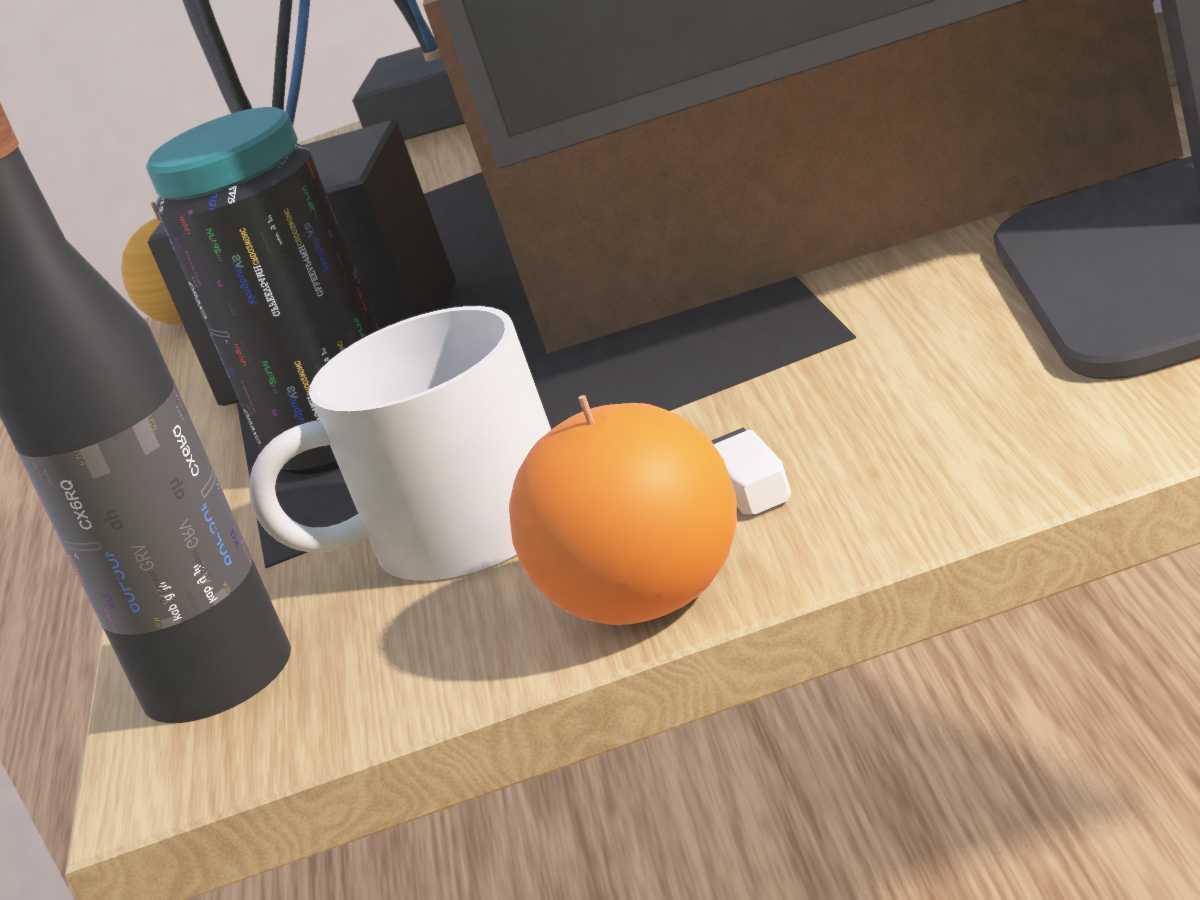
Depth to the jar located at (262, 264), please. 893 mm
Please tell me the depth of point (0, 675) as seen from the camera. 2427 mm
The mug located at (418, 446) and the jar located at (262, 264): distance? 147 mm
Find the real distance, not the image one, between the plug located at (753, 471) and point (29, 17). 2657 mm
